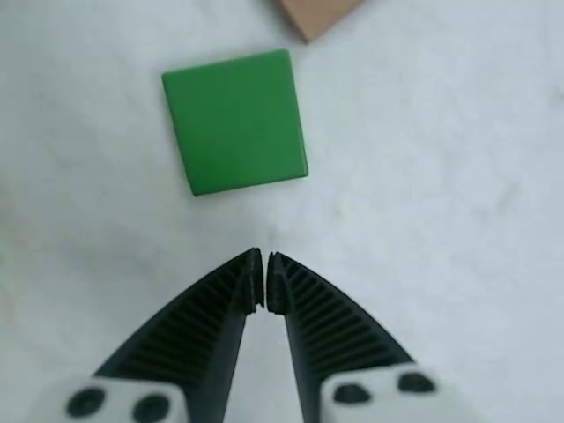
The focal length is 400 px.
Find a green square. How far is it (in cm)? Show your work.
Location: (233, 107)
Edges: (224, 61), (249, 185)
Size in the image = √((249 − 224)² + (185 − 61)²) = 126 px
Actual size ≈ 3.4 cm
Depth = focal length × actual size ÷ size in the image = 400 × 3.4 ÷ 126 = 10.8 cm
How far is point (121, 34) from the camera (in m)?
0.114
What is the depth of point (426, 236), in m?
0.133
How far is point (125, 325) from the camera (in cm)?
14.3
